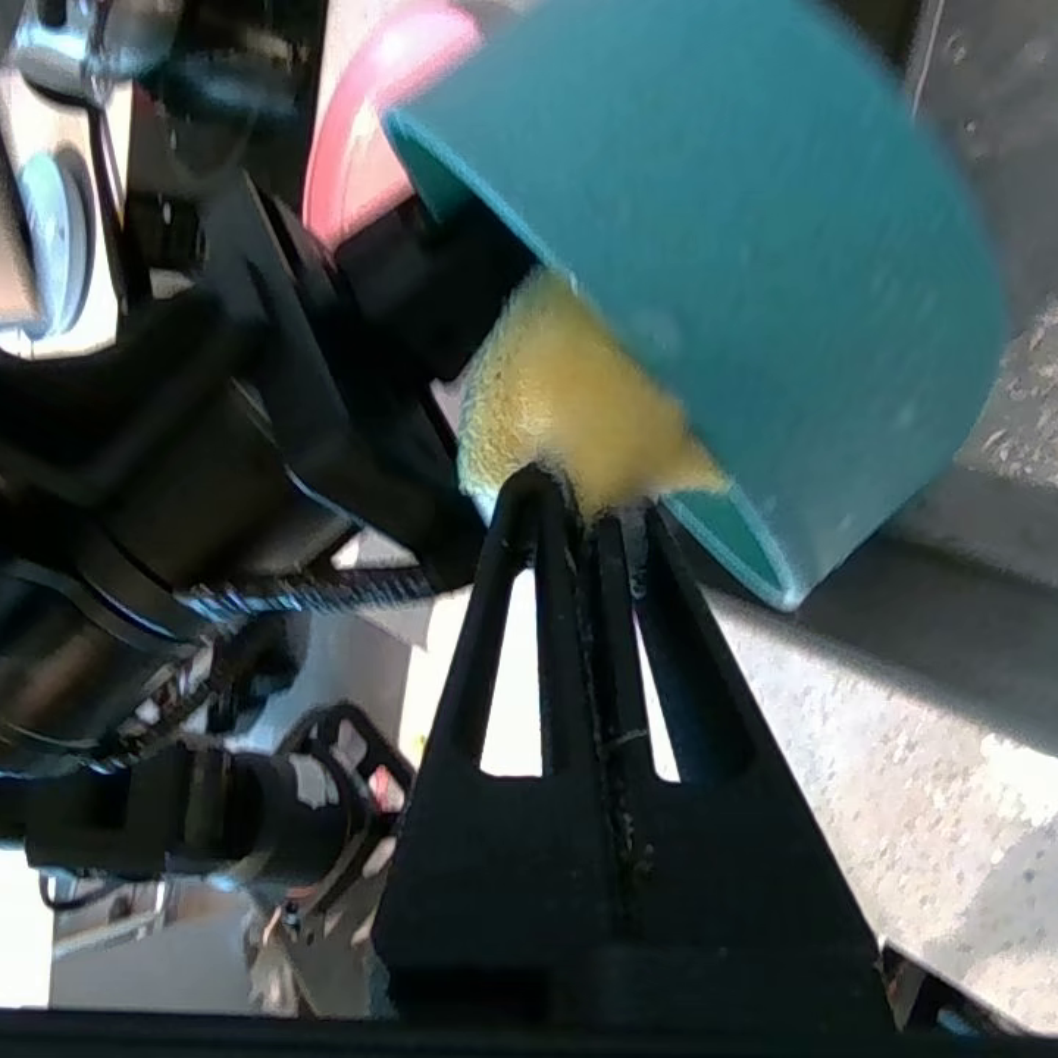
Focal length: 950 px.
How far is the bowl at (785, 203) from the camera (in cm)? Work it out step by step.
Actual size: about 5.0 cm
Edges: (618, 337), (907, 106)
Apparent size = sqrt((907 - 618)^2 + (337 - 106)^2) = 370 px
Depth = focal length * actual size / apparent size = 950 * 5.0 / 370 = 12.8 cm
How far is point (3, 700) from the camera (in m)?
0.22
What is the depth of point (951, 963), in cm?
34.7
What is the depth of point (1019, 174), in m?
0.50
